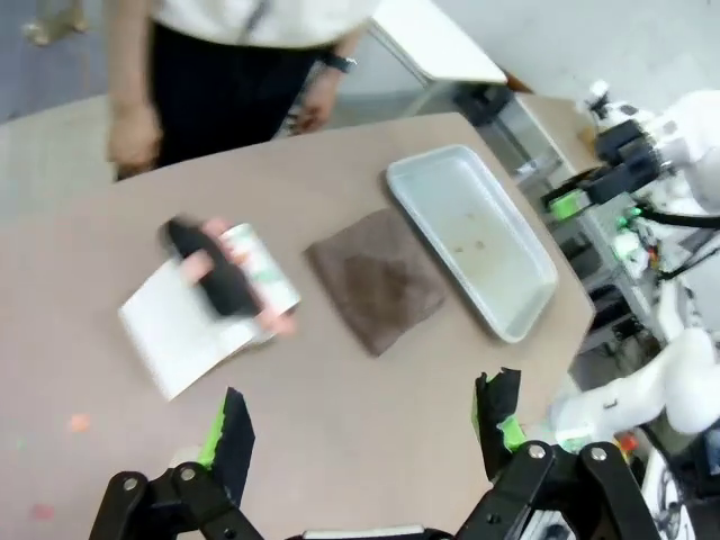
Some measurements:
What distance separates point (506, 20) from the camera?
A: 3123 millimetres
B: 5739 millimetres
A: 3123 millimetres
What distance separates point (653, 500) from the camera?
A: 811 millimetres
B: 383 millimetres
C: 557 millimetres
A: 811 millimetres
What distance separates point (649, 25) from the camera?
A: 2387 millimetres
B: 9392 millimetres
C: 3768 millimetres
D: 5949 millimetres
A: 2387 millimetres
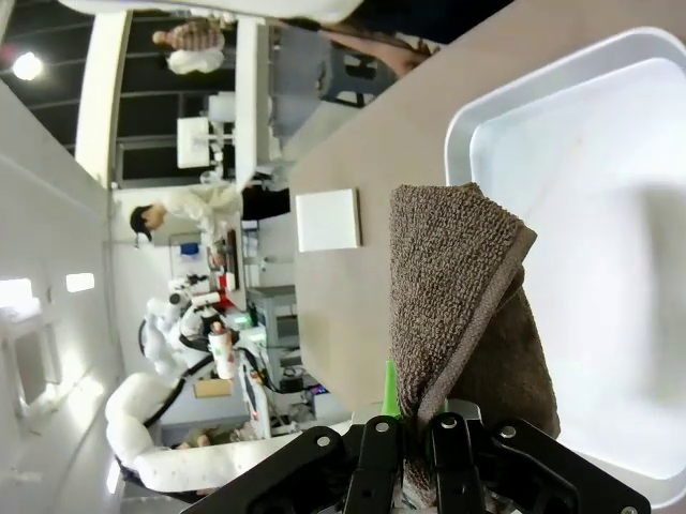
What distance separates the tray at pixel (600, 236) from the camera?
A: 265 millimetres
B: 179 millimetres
A: 265 millimetres
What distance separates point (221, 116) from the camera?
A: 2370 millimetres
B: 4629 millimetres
B: 4629 millimetres
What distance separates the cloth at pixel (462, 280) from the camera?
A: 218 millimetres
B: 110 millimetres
B: 110 millimetres
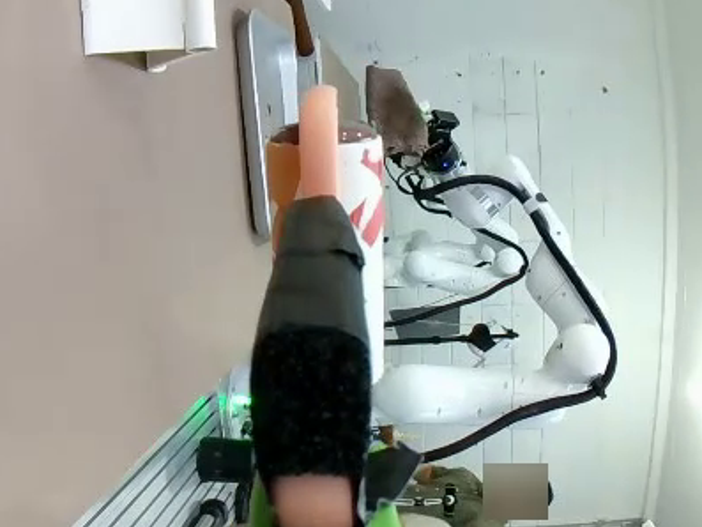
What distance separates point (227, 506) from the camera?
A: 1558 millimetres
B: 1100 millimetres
B: 1100 millimetres
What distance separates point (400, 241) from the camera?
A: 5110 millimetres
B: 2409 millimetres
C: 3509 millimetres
C: 3509 millimetres
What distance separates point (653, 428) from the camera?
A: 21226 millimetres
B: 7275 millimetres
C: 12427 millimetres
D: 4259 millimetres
D: 4259 millimetres
